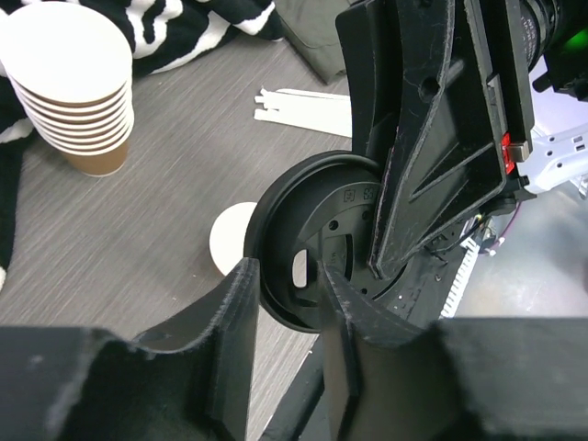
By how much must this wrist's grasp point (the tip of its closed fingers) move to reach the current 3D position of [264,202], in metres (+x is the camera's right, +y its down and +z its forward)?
(-0.009, -0.027, 0.002)

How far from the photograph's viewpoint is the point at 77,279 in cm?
39.2

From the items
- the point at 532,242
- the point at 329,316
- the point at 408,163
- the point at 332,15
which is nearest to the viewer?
the point at 329,316

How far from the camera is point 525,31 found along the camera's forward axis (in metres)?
0.168

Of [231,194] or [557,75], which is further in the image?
[231,194]

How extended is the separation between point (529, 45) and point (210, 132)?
1.300ft

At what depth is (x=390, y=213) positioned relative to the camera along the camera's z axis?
15.4cm

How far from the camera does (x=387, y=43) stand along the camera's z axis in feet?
0.542

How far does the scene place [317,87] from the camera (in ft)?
1.896

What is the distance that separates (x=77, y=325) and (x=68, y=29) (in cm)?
28.4

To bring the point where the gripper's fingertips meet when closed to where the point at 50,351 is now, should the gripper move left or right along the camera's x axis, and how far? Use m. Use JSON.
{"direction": "left", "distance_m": 0.019}

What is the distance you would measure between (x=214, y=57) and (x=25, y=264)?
0.366 m

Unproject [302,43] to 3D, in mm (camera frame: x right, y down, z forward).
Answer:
(12, -279, 561)

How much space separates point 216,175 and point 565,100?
2.215 feet

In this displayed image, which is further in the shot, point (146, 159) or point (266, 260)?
point (146, 159)

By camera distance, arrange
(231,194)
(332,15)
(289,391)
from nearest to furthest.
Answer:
(289,391)
(231,194)
(332,15)

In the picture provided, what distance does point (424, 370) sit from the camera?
0.123ft

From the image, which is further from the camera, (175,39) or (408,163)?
(175,39)

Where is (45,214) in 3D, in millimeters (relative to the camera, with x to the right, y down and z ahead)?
(-278, -9, 398)

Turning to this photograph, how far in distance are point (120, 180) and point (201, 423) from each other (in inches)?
16.94

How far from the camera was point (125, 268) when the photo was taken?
0.411 m

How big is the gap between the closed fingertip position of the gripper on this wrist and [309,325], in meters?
0.034

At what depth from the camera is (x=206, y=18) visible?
463 millimetres

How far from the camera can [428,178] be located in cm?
16.2

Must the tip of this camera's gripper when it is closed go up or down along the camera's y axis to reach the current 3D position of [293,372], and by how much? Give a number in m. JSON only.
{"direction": "down", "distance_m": 0.167}

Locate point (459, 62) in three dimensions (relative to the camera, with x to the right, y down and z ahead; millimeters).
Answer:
(68, -66, 148)

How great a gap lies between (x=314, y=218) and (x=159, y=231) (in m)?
0.340
